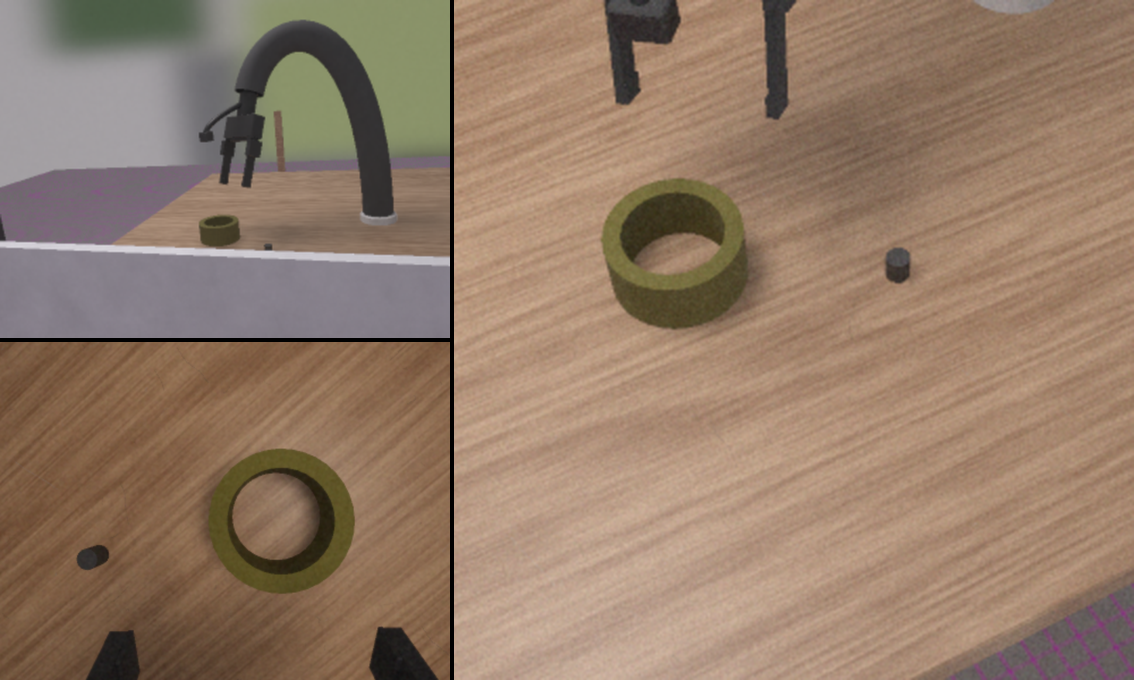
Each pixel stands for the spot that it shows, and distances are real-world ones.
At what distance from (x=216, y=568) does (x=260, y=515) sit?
0.199 feet

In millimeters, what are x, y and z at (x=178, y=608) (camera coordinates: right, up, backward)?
(-41, -86, -267)

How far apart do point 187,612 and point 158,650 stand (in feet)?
0.144

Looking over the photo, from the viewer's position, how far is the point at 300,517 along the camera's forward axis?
9.90 inches

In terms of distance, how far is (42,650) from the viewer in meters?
0.283

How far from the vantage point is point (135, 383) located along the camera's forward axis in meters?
0.261

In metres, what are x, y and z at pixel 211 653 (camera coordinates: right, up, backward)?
(-0.012, -0.126, -0.266)

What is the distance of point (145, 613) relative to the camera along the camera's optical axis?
10.67 inches

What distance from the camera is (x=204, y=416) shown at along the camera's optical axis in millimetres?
256

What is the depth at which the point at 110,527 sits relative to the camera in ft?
0.887

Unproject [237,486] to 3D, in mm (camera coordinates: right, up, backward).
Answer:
(9, 18, -208)

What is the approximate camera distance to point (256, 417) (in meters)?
0.251

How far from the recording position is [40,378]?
0.887 ft

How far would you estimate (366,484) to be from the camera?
244mm

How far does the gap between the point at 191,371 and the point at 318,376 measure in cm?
11.1

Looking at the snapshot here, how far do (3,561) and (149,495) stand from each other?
0.152 metres
